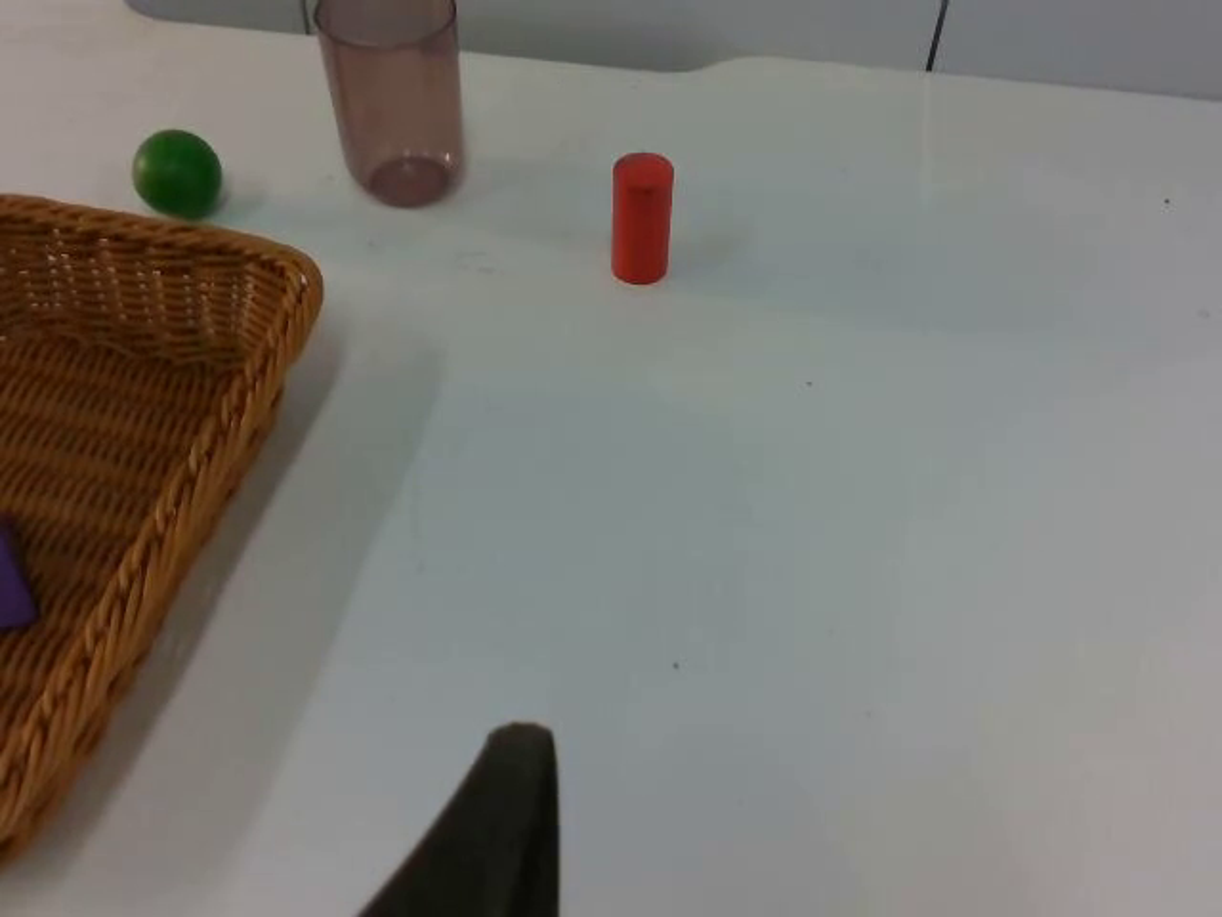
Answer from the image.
Sliding the red cylinder near x=642, y=172 straight sideways in the image until it meets the green ball, which direction would it travel: right or left?
left
Starting your eye at the red cylinder near x=642, y=172 in the image and moving it to the green ball, does your gaze move left or right?
left
